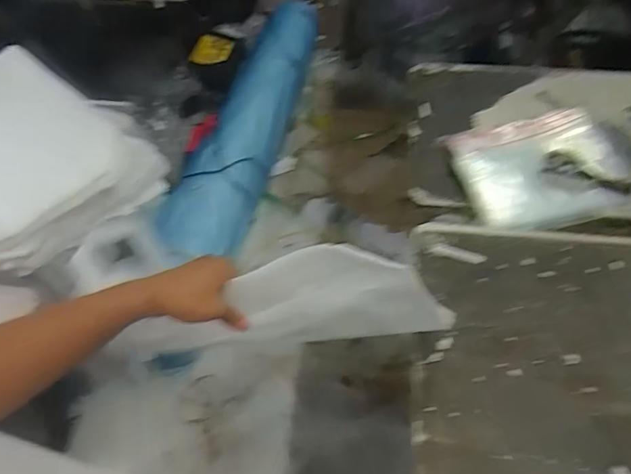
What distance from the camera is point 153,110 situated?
1.794 metres

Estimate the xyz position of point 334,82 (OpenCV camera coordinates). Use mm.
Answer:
(97, -792, 2402)

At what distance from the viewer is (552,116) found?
2.824 feet

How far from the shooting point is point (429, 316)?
0.540 metres

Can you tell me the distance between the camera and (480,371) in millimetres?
613

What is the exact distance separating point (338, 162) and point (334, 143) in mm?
142

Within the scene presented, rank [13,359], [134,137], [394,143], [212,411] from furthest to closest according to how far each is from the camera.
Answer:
[394,143], [212,411], [134,137], [13,359]

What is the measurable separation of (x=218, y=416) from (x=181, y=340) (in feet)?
2.925

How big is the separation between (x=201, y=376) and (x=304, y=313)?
99.1cm

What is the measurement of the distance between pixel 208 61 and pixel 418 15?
103.2cm

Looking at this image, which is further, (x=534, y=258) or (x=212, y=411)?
(x=212, y=411)

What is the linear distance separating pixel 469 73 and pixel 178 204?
1.017 metres

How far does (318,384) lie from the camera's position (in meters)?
1.399

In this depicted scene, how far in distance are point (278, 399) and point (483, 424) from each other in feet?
2.953

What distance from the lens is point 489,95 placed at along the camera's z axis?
1.011 meters

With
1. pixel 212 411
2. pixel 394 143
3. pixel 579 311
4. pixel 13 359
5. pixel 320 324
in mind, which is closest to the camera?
pixel 13 359

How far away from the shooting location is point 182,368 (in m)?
1.414

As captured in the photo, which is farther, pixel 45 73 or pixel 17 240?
pixel 45 73

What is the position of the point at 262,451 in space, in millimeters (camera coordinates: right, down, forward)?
(-146, 593, 1318)

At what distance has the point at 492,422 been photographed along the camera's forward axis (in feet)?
1.899

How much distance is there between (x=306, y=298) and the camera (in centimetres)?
52.6

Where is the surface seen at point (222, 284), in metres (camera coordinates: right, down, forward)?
(-0.102, 0.051, 0.515)

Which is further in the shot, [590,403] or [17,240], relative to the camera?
[17,240]
